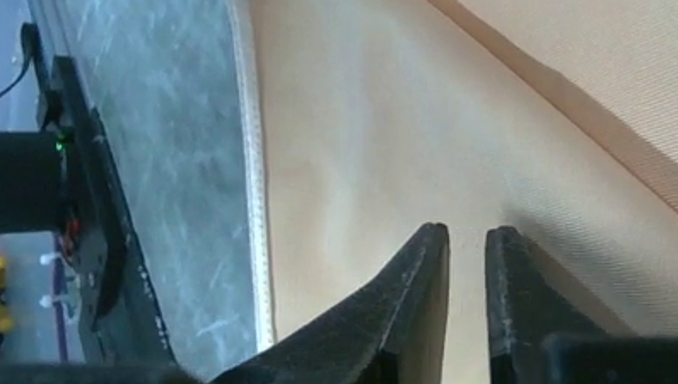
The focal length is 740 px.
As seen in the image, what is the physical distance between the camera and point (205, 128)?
32.3 centimetres

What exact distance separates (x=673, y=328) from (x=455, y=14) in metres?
0.088

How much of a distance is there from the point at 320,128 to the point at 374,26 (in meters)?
0.042

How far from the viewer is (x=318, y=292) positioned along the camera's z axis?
0.227 m

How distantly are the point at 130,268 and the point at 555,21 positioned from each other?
0.330m

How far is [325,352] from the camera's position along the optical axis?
0.285ft

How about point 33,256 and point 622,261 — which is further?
point 33,256

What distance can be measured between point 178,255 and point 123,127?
0.116 meters

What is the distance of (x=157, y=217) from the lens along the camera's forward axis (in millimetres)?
385

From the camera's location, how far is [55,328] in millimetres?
584

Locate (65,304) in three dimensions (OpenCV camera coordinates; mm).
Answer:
(-182, 76, 563)

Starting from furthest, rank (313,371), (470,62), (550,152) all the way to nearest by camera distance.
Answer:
(470,62) → (550,152) → (313,371)

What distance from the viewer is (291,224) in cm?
23.9

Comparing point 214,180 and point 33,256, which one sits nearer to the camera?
point 214,180

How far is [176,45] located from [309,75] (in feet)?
0.469

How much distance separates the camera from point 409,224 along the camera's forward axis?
18.7cm

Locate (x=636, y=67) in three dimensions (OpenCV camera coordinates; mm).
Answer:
(53, -22, 124)

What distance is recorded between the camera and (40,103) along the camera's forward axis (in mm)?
558

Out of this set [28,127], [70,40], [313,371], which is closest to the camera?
[313,371]

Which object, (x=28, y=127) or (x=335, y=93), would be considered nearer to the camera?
(x=335, y=93)

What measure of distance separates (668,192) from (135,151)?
34.2 centimetres

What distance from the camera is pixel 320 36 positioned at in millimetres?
225

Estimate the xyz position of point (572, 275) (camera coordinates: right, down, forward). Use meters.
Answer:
(0.045, 0.016, 0.138)
